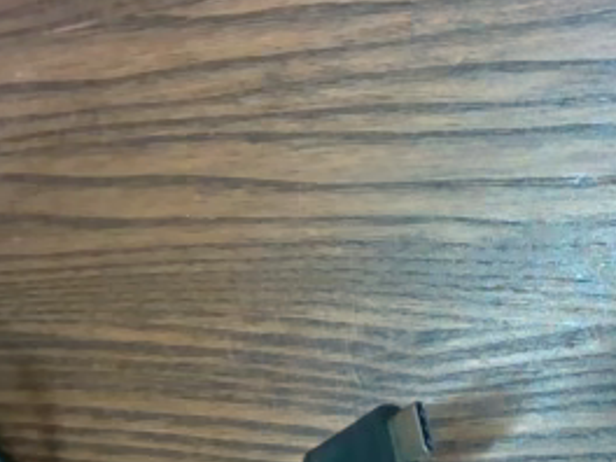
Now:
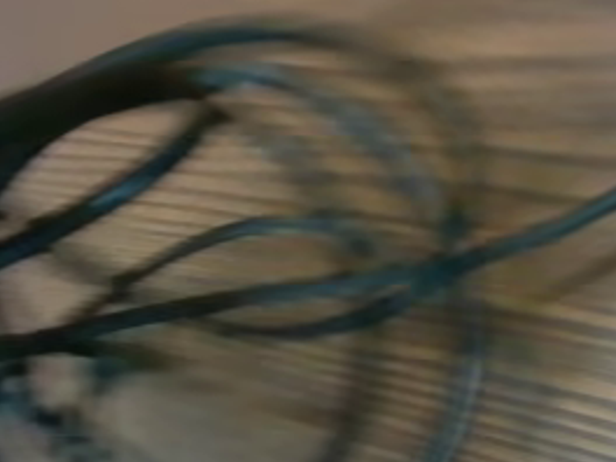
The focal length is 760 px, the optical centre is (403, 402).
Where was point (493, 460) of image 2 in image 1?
out of view
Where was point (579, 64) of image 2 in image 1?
[84, 84]
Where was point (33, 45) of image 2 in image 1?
out of view
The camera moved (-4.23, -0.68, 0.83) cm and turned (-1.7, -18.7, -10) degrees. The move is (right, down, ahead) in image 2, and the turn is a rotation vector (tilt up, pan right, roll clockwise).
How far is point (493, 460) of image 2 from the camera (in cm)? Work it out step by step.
In image 1: out of view, so can't triangulate
Depth by eye ≈ 19.6 cm
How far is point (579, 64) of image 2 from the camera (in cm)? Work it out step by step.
In image 1: (84, 84)
Lens distortion: small
Without the rotation = (84, 84) rotated by (1.7, 18.7, 10) degrees = (403, 52)
Shift in x = 403 − 579 = -176 px
Pixels from centre = 403 − 403 = 0 px
Depth = (focal length × move right − pixels from centre × move ahead) / shift = (760 × (-4.23) − 0 × 0.83) / (-176) = (-3214.8 − 0) / (-176) = -3214.8 / (-176) = 18.3 cm
